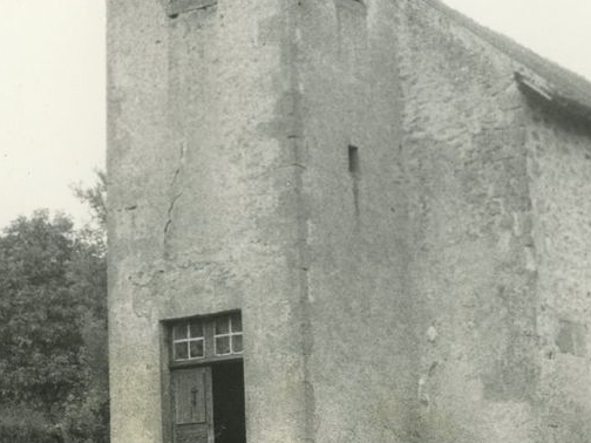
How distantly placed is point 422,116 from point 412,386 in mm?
4179

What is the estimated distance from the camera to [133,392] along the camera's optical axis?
17031 millimetres

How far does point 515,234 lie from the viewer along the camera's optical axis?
54.6ft

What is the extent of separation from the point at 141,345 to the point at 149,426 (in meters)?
1.19

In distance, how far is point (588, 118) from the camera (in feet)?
59.6

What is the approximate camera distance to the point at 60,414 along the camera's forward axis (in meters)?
38.3

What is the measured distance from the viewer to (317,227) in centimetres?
1614

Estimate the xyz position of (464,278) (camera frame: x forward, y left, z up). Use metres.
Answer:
(16.96, -2.50, -0.84)

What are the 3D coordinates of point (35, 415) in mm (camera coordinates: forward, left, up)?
(36053, 8101, -6042)

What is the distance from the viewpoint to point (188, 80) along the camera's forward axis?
17276 millimetres

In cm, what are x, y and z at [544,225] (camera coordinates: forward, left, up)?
(1705, -371, -6)

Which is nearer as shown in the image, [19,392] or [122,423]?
[122,423]

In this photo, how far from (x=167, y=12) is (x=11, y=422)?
17344 millimetres

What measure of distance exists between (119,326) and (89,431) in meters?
15.9

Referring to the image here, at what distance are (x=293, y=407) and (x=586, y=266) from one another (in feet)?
18.1

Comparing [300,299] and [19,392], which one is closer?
[300,299]

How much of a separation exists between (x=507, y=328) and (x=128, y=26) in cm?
750

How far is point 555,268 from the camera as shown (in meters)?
17.0

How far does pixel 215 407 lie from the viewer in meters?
19.2

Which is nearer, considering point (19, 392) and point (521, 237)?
point (521, 237)

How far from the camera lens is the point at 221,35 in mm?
17060
